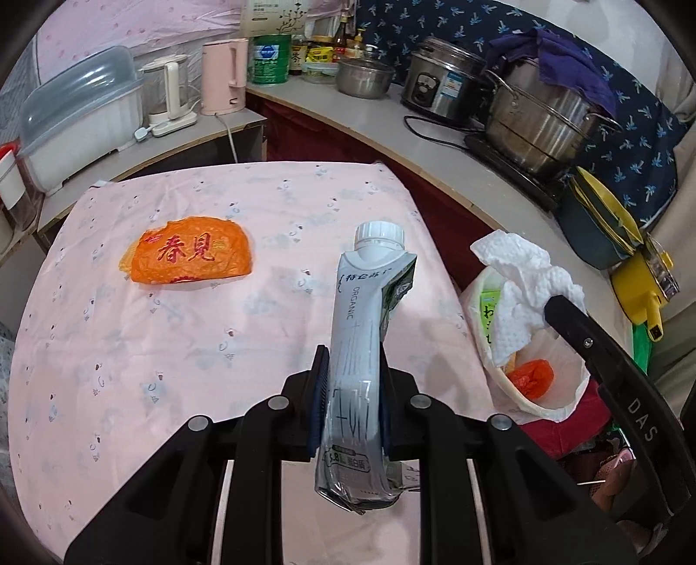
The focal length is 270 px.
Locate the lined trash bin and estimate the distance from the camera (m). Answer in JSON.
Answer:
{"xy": [561, 391], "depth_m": 0.293}

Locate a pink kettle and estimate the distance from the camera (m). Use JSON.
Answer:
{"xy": [222, 78], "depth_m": 0.531}

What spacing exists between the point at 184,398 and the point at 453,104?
881 millimetres

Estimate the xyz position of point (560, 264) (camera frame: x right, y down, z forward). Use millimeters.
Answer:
(390, -32, 382)

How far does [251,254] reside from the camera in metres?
0.31

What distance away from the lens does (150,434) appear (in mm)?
168

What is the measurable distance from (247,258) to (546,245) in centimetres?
50.6

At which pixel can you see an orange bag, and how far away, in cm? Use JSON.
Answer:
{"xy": [192, 257], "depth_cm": 25.3}

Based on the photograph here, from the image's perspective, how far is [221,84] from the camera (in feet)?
1.79

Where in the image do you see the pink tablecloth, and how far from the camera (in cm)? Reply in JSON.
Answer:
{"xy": [218, 348], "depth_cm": 23.6}

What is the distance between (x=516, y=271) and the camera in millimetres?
145

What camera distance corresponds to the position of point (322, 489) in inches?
3.16

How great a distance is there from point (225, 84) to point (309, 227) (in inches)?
24.03

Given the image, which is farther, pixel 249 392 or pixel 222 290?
pixel 222 290

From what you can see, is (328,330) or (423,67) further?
(423,67)

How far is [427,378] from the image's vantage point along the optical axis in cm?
25.3

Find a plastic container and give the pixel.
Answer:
(78, 122)

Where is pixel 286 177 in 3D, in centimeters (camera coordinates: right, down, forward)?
(-10.4, -17.3, 41.0)

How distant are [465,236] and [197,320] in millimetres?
545

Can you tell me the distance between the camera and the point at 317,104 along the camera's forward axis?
58.8 cm

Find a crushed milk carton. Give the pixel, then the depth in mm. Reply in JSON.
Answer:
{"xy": [366, 313], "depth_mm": 107}

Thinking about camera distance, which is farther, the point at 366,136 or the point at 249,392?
the point at 366,136

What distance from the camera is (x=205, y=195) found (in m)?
0.36
